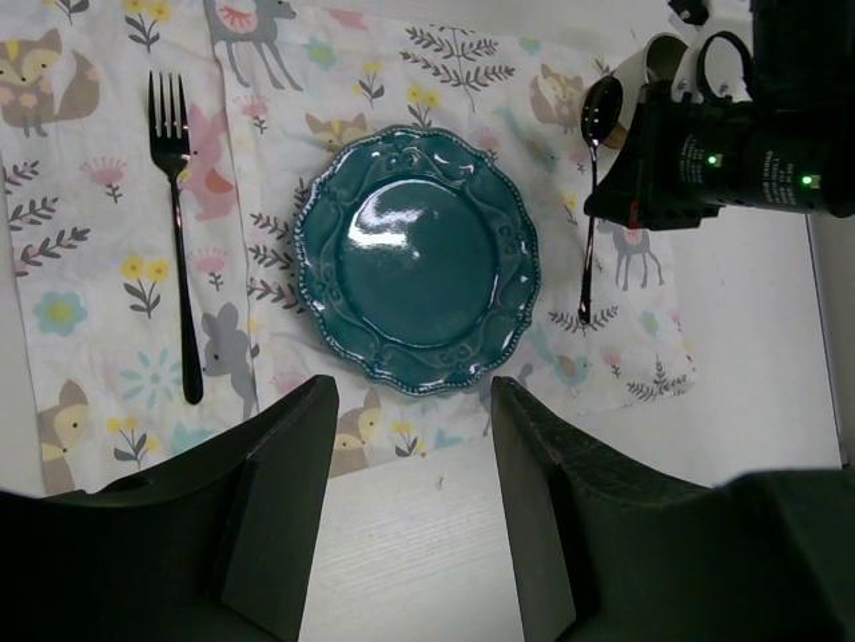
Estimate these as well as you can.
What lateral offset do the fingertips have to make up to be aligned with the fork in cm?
16.7 centimetres to the left

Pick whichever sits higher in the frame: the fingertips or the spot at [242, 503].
The fingertips

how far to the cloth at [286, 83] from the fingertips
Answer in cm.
Approximately 31.6 centimetres

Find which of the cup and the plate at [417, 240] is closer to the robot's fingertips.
The plate

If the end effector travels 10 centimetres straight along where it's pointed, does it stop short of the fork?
Yes

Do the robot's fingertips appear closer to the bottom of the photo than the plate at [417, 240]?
Yes

